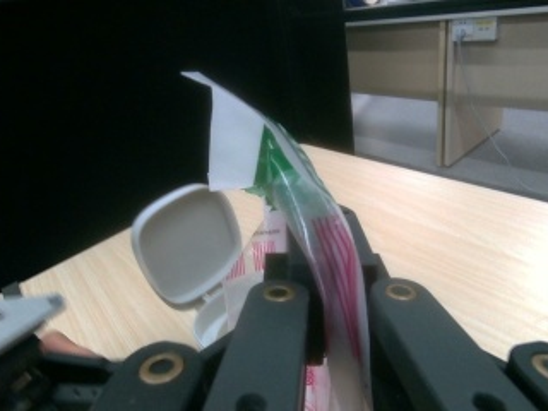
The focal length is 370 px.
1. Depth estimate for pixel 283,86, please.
120 cm
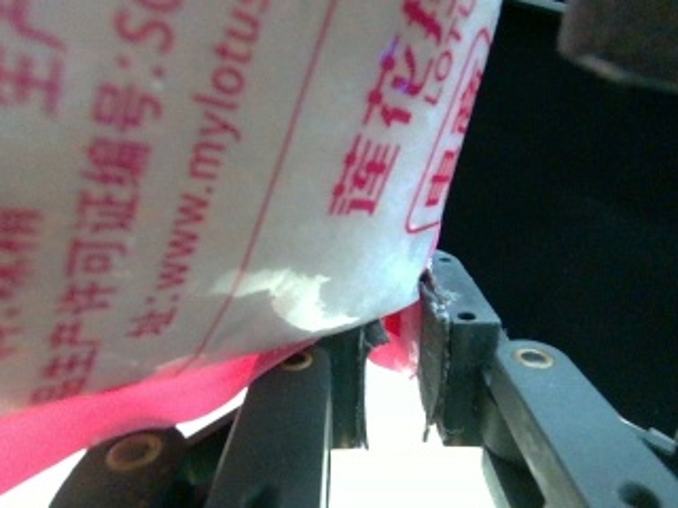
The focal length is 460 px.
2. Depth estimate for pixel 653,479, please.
5 cm
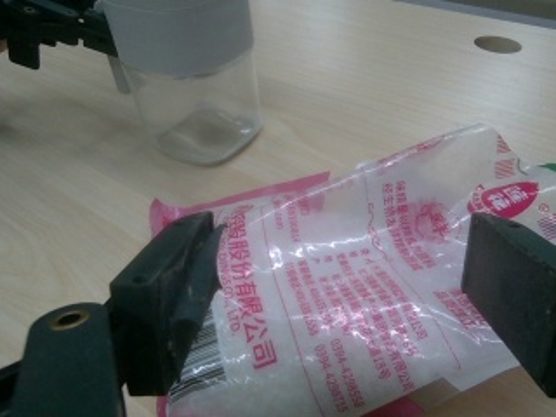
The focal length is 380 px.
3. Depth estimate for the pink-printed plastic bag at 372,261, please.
14 cm
